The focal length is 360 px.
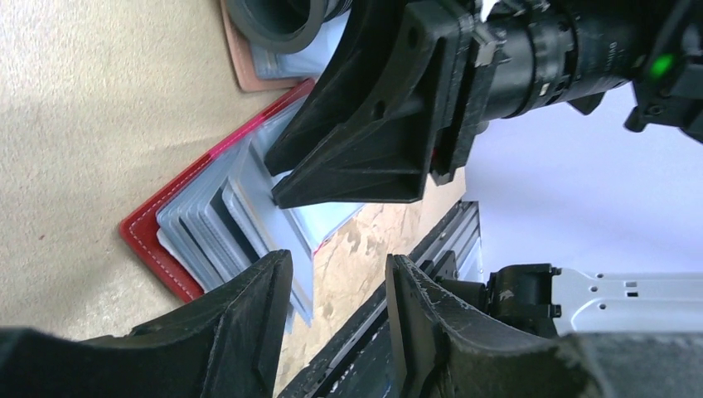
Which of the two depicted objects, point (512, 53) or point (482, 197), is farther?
point (482, 197)

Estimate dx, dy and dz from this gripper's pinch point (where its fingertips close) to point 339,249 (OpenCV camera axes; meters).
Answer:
(-0.006, 0.016, 0.143)

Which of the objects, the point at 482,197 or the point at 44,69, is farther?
the point at 482,197

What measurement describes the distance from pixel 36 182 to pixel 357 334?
0.26 meters

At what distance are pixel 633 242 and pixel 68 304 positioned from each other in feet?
2.37

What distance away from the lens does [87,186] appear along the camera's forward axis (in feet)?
0.45

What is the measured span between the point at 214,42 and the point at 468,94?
0.13 metres

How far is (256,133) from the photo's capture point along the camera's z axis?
0.20m

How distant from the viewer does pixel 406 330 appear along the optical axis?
10.1cm

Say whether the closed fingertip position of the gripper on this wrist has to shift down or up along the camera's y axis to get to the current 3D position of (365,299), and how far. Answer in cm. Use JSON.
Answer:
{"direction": "down", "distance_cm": 6.7}

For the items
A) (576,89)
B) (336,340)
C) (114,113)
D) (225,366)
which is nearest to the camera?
(225,366)

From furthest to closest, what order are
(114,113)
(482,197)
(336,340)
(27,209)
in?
1. (482,197)
2. (336,340)
3. (114,113)
4. (27,209)

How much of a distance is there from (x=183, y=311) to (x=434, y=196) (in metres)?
0.44

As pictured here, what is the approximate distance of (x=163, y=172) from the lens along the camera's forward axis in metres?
0.17

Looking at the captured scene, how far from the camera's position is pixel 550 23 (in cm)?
16.5

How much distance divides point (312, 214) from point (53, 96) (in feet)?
0.50

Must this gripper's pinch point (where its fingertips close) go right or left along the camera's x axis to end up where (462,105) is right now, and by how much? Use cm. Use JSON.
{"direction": "right", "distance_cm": 5.4}

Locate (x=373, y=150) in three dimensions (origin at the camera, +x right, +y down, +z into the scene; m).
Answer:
(0.009, -0.025, 0.177)

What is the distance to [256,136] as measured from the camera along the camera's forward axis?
0.20 metres

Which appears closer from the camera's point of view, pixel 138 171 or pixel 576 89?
pixel 138 171

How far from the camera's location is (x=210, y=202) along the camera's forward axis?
0.16 m

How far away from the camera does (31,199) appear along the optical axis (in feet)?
0.41

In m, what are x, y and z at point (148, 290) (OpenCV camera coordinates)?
(-0.093, 0.040, 0.158)

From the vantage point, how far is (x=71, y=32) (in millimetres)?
134

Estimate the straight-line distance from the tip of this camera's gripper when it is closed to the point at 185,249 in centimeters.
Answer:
6.9

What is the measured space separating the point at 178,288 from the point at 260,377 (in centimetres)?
8.1

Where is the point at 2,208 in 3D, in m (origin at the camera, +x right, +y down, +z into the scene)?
(-0.117, 0.003, 0.117)
